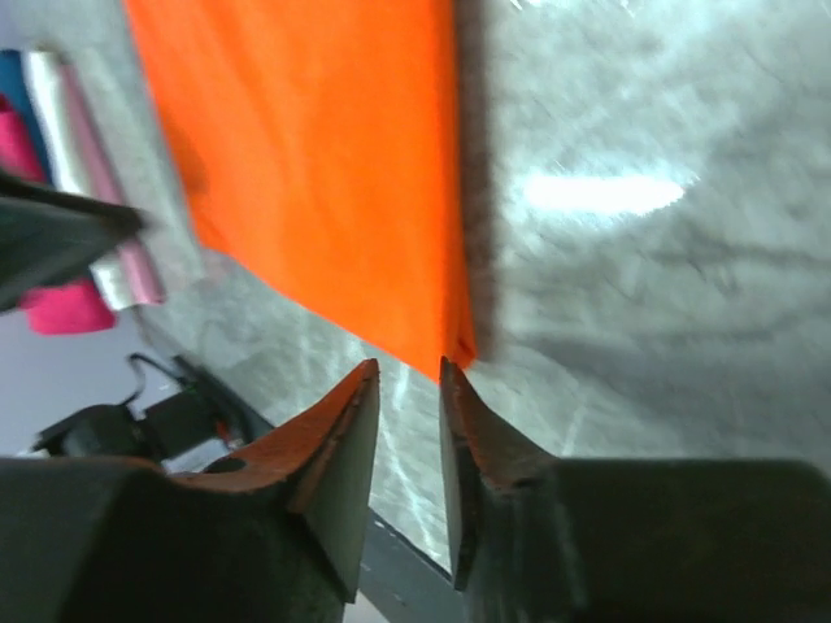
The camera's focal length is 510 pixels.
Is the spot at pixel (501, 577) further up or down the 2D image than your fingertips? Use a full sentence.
In the 2D image, the spot at pixel (501, 577) appears further down.
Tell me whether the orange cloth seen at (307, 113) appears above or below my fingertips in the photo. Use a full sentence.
The orange cloth seen at (307, 113) appears above the fingertips in the photo.
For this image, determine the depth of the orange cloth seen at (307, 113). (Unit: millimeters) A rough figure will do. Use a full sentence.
Looking through the camera, the orange cloth is about 176 millimetres away.
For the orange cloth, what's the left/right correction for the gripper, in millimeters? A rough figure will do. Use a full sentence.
The side-to-side move that centers the gripper on the orange cloth is 36 millimetres to the left.
